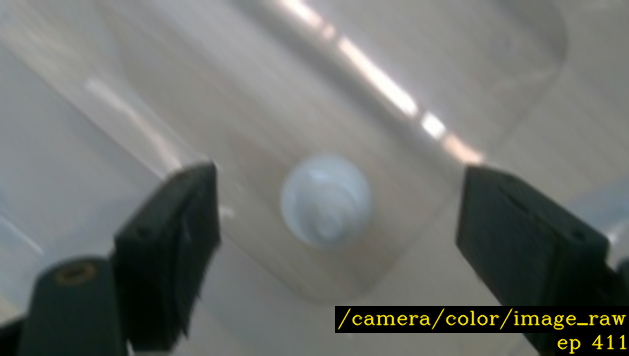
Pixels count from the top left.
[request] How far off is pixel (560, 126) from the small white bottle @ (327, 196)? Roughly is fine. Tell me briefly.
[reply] Straight line: 11 cm.
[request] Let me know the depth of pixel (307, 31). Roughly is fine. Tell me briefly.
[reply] 18 cm from the camera.
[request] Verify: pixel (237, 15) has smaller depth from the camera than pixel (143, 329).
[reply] No.
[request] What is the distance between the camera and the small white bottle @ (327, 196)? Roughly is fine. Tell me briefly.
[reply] Its depth is about 18 cm.
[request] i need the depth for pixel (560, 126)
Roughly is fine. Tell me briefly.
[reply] Roughly 18 cm.
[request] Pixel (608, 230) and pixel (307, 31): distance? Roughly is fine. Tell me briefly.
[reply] ~16 cm
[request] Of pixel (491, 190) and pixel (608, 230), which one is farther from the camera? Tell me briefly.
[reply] My answer is pixel (608, 230).
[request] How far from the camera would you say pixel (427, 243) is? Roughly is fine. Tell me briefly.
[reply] Roughly 19 cm.
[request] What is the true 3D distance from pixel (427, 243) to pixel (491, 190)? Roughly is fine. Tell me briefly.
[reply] Looks like 10 cm.
